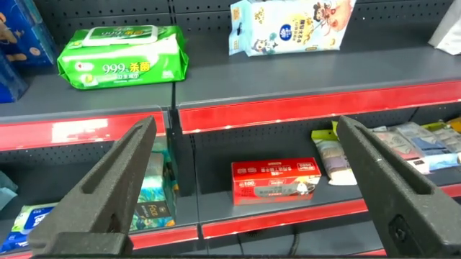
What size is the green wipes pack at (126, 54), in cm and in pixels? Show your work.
True size ≈ 19.5 cm
Opposite edges: (57, 61), (183, 50)
Apparent size = sqrt((183 - 57)^2 + (61 - 50)^2) = 126 px
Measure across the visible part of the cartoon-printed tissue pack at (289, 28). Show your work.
True size ≈ 23.3 cm
Opposite edges: (232, 28), (346, 28)
Apparent size = 346 - 232 = 114 px
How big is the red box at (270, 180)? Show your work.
True size ≈ 23.5 cm
Opposite edges: (233, 183), (319, 178)
Apparent size = sqrt((319 - 233)^2 + (183 - 178)^2) = 86 px
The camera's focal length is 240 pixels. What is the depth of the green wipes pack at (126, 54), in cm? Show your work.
Distance = focal length * true size / apparent size = 240 * 19.5 / 126 = 37.1 cm
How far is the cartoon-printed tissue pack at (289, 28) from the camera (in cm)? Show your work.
Distance = focal length * true size / apparent size = 240 * 23.3 / 114 = 49.1 cm
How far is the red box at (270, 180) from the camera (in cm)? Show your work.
Distance = focal length * true size / apparent size = 240 * 23.5 / 86 = 65.6 cm
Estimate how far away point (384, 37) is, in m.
0.57
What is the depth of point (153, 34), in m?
0.40
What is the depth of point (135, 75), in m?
0.41
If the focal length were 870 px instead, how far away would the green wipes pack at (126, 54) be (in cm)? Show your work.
Distance = focal length * true size / apparent size = 870 * 19.5 / 126 = 134.6 cm
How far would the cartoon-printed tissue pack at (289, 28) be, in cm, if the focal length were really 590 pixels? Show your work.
Distance = focal length * true size / apparent size = 590 * 23.3 / 114 = 120.6 cm
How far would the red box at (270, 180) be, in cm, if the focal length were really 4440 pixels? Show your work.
Distance = focal length * true size / apparent size = 4440 * 23.5 / 86 = 1213.3 cm
